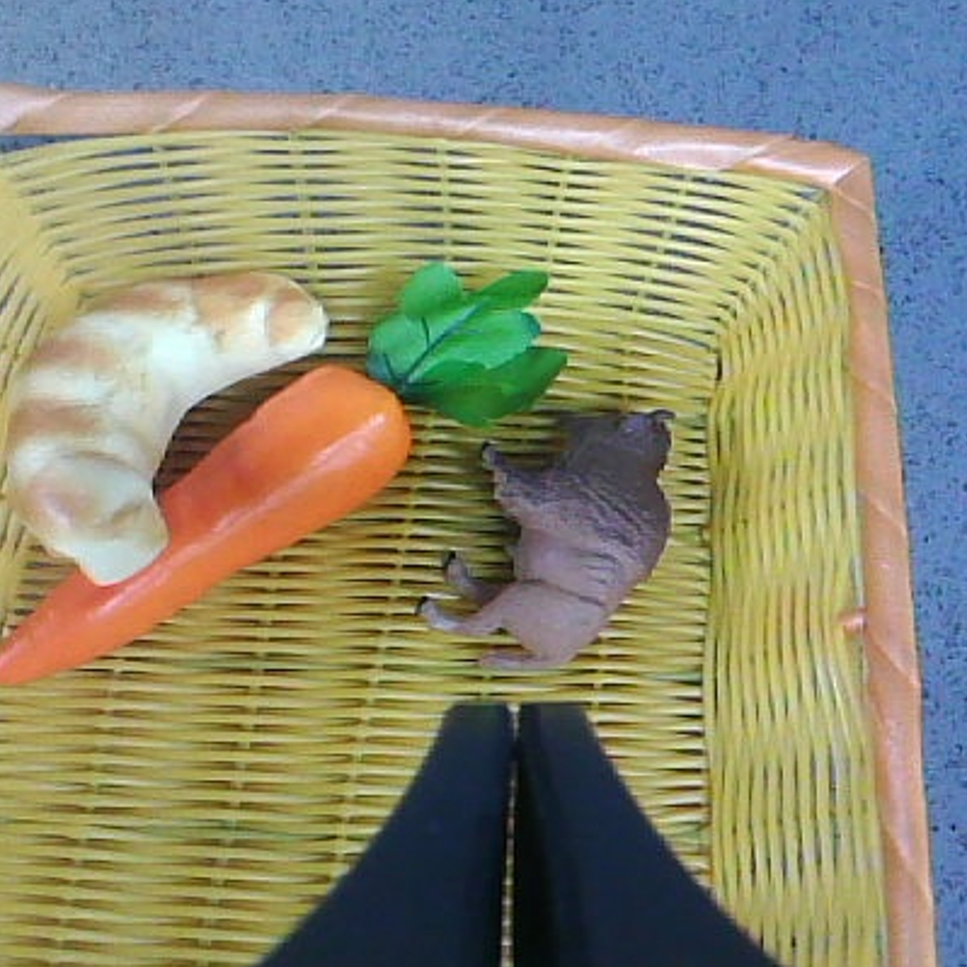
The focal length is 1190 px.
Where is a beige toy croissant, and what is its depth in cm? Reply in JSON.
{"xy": [110, 384], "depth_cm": 34.1}
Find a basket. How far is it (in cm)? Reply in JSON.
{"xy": [6, 880], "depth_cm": 33.5}
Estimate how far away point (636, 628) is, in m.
0.371
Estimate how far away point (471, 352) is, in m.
0.375
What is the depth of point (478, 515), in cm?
38.3
